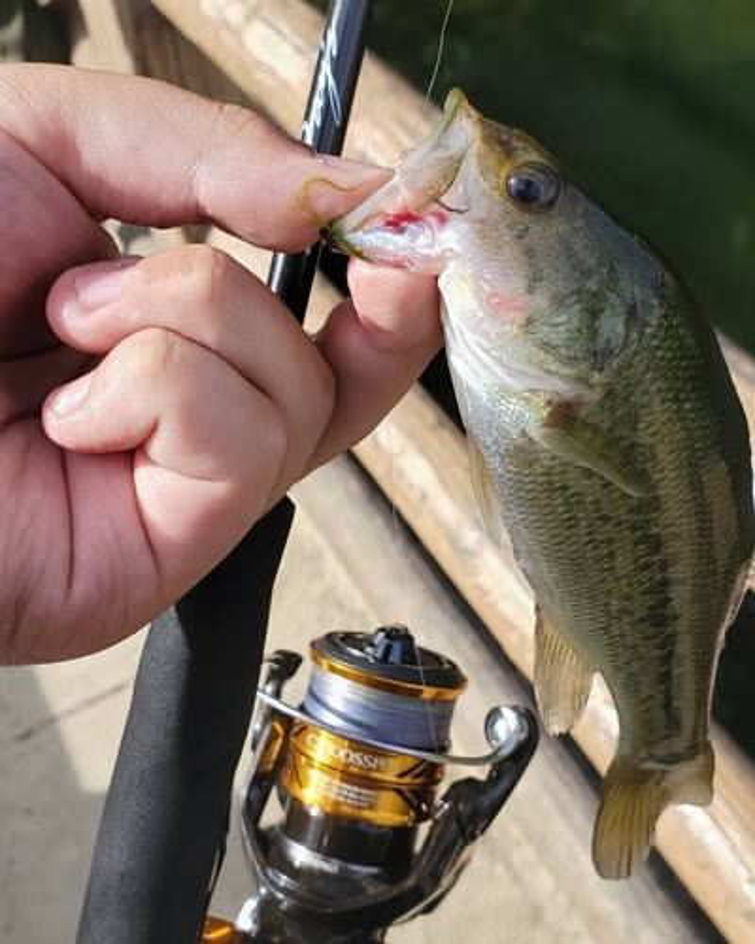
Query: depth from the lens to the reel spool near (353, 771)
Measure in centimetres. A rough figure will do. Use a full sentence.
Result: The estimated depth of the reel spool near (353, 771) from the camera is 37 centimetres.
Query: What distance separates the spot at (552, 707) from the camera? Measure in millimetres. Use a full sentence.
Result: The spot at (552, 707) appears at a camera distance of 334 millimetres.
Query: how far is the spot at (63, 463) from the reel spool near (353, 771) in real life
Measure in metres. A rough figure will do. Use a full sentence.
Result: Going straight from the reel spool near (353, 771) to the spot at (63, 463) covers 0.12 metres.
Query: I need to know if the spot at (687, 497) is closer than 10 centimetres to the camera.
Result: no
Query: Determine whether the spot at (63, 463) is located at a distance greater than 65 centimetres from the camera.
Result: no
